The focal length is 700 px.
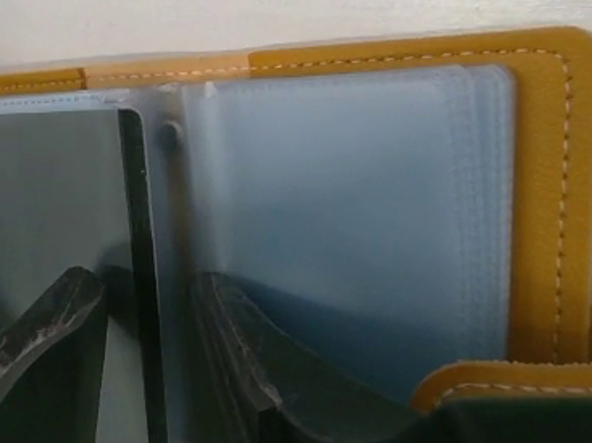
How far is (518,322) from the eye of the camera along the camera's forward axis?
11.9 cm

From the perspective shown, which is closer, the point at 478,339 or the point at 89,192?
the point at 478,339

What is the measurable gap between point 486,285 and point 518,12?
0.04m

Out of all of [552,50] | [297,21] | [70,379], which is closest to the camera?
[70,379]

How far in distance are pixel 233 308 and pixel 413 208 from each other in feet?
0.11

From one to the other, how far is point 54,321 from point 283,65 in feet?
0.21

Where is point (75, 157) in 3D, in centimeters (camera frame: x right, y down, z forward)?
(-4.8, -1.4, 14.7)

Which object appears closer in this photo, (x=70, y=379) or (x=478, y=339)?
(x=70, y=379)

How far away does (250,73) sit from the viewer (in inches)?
5.32

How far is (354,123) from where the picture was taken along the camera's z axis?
4.83 inches

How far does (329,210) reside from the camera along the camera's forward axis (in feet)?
0.42

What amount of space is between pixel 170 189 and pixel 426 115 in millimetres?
55

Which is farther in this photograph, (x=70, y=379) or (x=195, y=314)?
(x=195, y=314)

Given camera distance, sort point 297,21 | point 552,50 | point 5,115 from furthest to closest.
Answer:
point 5,115, point 297,21, point 552,50

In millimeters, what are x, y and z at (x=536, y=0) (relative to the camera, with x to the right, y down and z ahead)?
(35, -33, 112)

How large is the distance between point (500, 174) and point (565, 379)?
31 millimetres

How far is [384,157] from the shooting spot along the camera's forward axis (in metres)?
0.12

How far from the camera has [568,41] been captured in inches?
4.32

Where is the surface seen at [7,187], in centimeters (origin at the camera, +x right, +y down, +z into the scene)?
(-6.9, -0.8, 15.9)

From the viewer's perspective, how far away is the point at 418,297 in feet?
0.41

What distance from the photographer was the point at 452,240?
4.70 inches

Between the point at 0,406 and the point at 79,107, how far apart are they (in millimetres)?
87

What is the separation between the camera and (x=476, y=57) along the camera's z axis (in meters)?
0.12
